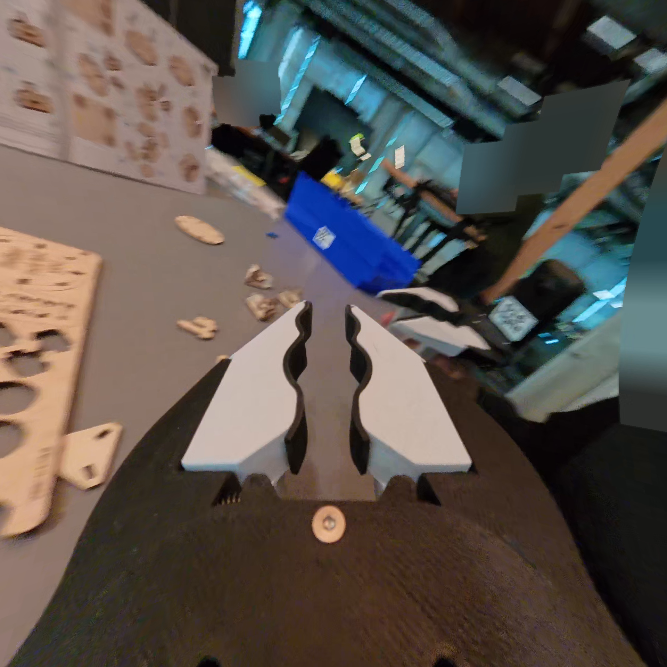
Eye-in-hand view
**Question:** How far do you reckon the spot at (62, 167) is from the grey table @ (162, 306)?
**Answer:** Close to 0.204 metres.

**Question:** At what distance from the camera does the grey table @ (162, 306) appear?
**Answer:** Approximately 0.215 metres.

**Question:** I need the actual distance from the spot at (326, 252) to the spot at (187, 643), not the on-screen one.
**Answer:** It's about 0.600 metres.

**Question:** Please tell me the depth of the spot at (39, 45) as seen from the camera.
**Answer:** I'd say 0.241 metres.

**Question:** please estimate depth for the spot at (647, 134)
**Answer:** Its depth is about 2.049 metres.

